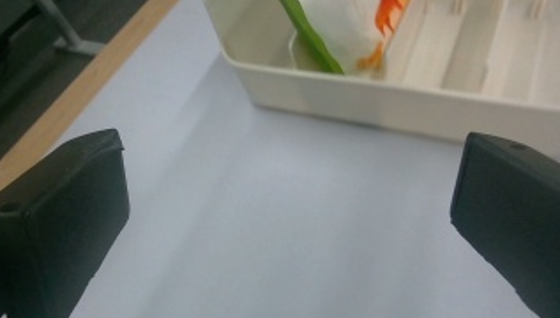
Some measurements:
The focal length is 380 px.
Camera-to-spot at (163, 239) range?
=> about 248 mm
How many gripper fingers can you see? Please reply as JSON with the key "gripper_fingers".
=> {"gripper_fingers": 2}
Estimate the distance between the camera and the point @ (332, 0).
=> about 207 mm
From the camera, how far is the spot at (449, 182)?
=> about 230 mm
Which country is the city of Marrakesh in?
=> Morocco
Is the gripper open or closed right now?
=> The gripper is open.
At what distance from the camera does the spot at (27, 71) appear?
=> about 1656 mm
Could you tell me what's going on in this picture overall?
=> Two dark gripper fingers hover over a pale tabletop with a wood-coloured edge. At the top is part of a cream plastic container holding something long and green and a white item with bright orange parts. A dark floor shows in the upper left corner.
